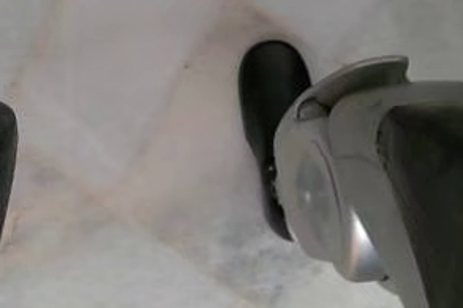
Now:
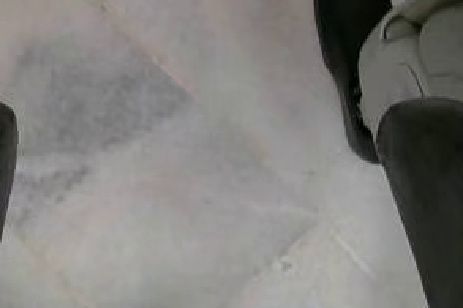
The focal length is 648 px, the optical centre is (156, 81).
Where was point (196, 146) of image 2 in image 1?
hidden
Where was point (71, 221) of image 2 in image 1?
[329, 294]
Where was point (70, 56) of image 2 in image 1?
hidden
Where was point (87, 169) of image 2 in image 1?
hidden
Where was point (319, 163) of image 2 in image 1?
out of view
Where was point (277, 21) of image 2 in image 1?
out of view
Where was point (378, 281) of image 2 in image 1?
out of view
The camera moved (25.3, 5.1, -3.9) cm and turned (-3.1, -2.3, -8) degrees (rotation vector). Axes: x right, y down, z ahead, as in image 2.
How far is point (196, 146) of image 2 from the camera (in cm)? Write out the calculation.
Same point in image 1: hidden, so can't triangulate
Estimated depth: about 64.1 cm
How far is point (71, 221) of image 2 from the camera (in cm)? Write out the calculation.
Same point in image 1: (329, 294)
Lens distortion: small
Without the rotation = (329, 294) rotated by (3.1, 2.3, 8) degrees = (325, 281)
Parallax in x = 325 - 71 = 254 px
Pixels from centre = 325 - 156 = 169 px
Depth = (focal length * move right - pixels from centre * move ahead) / parallax = (648 * 25.3 - 169 * (-3.9)) / 254 = (16394.4 - (-659.1)) / 254 = 17053.5 / 254 = 67.1 cm
